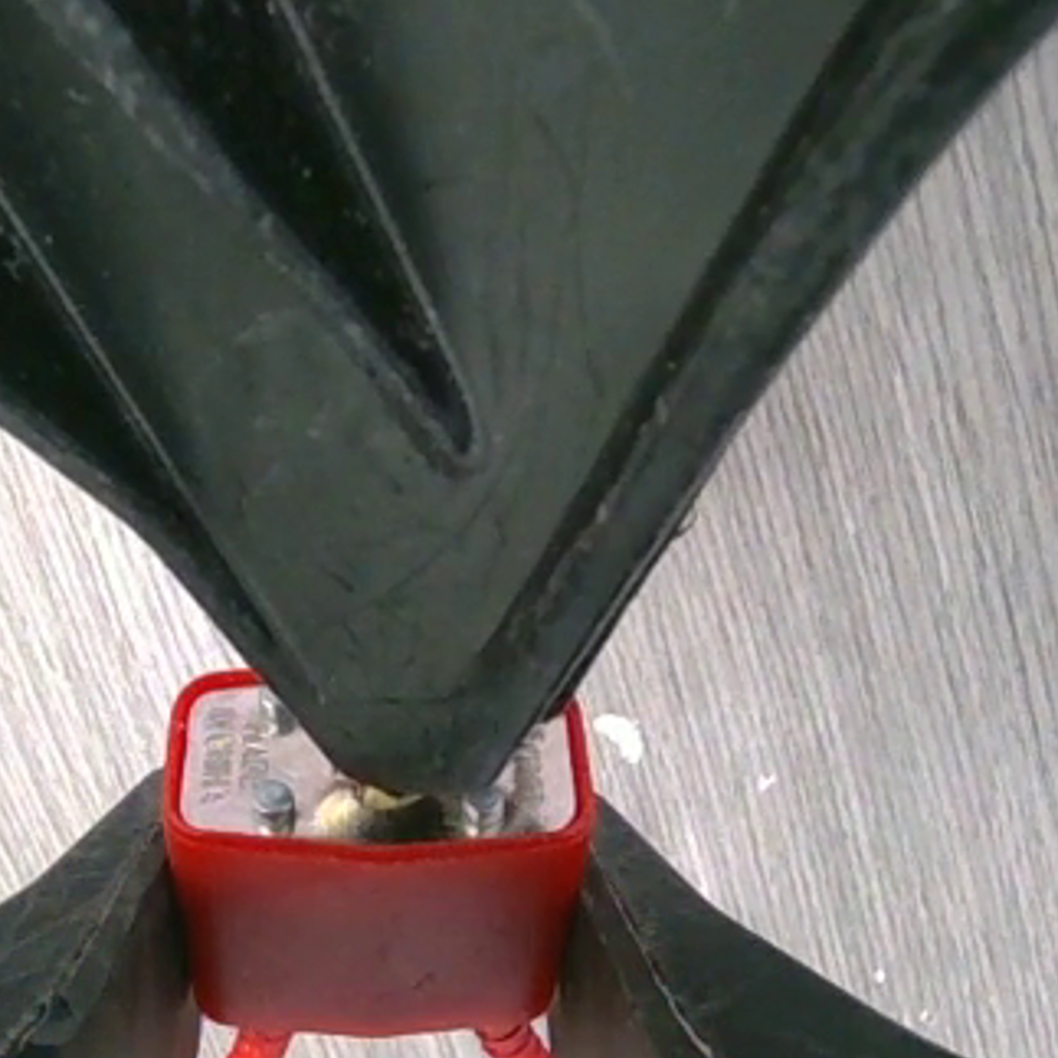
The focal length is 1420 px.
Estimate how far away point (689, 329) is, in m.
0.061
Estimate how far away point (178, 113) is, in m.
0.060
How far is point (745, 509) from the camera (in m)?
0.245
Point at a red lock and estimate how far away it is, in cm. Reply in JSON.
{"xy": [375, 905], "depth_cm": 11.4}
